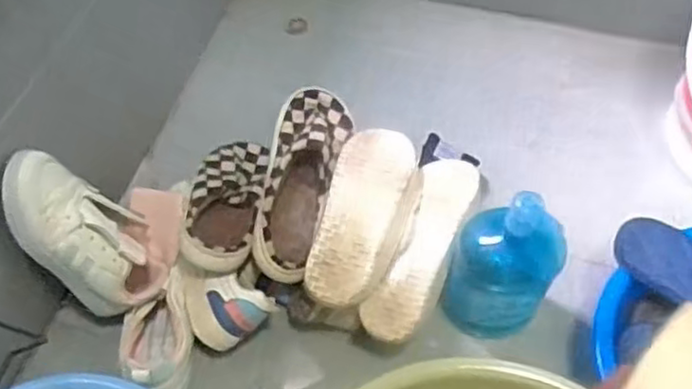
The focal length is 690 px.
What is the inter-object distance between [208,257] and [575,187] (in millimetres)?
530

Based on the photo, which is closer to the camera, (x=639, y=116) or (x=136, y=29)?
(x=136, y=29)

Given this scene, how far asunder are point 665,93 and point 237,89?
66.5 cm

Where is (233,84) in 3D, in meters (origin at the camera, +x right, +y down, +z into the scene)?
(-0.179, -0.174, 1.087)

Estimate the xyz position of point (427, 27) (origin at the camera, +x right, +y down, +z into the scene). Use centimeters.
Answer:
(14.0, -29.0, 120.2)

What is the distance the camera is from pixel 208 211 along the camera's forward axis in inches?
33.56

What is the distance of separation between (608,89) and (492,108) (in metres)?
0.19

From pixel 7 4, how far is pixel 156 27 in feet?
1.00

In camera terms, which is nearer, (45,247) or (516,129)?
(45,247)

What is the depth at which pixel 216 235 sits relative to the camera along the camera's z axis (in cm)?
83.7

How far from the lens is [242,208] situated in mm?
890

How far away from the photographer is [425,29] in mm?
1197

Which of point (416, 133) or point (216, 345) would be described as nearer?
point (216, 345)

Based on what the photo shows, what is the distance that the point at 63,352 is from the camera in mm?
879

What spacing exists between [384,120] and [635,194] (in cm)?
36.8

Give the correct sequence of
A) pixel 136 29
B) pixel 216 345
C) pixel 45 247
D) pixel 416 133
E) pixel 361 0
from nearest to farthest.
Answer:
pixel 45 247 < pixel 216 345 < pixel 136 29 < pixel 416 133 < pixel 361 0

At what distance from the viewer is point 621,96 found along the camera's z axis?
1093 mm

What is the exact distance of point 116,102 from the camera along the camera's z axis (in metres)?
0.91

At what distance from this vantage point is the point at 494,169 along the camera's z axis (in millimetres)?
1001

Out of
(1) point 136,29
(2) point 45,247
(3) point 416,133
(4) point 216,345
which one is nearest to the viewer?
(2) point 45,247

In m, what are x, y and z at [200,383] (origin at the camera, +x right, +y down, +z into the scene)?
(-0.180, 0.234, 0.850)

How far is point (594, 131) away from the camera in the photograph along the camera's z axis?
1054 millimetres

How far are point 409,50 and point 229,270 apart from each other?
0.54 m
